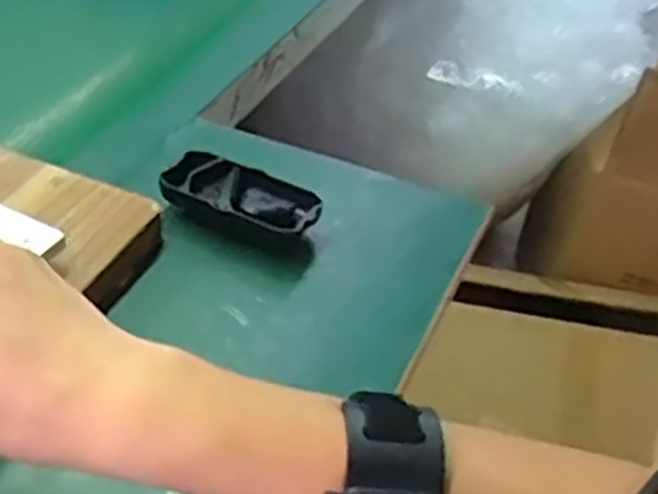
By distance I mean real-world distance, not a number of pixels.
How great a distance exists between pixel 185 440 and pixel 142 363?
3.6 centimetres

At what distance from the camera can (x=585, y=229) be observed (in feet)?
4.998

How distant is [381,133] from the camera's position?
1.408 metres

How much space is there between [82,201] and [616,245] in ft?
3.834

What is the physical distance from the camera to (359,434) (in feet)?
1.046

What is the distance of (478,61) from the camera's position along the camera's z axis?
4.251 feet

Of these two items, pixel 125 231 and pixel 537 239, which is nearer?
pixel 125 231

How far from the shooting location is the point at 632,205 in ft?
4.844

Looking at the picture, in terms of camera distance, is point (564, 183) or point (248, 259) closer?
point (248, 259)

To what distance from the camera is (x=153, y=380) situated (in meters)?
0.325

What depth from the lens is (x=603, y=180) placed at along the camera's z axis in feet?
4.748

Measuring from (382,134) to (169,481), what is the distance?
3.733 ft

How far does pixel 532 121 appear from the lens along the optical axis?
4.471 ft

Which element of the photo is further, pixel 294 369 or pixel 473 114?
pixel 473 114

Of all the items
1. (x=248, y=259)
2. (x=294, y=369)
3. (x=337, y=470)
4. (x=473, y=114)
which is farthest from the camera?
(x=473, y=114)

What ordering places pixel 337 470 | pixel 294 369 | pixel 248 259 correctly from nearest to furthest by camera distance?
1. pixel 337 470
2. pixel 294 369
3. pixel 248 259

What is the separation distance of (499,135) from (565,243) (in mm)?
278

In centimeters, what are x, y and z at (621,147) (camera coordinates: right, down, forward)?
(43.4, -14.9, 139.4)

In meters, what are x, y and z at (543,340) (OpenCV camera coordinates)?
(0.311, 0.139, 1.340)

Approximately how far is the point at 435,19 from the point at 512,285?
1.360ft

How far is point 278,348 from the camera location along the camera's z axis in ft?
1.721

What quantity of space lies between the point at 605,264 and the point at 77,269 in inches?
48.05

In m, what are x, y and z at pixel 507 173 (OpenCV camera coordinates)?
(0.282, -0.118, 1.459)
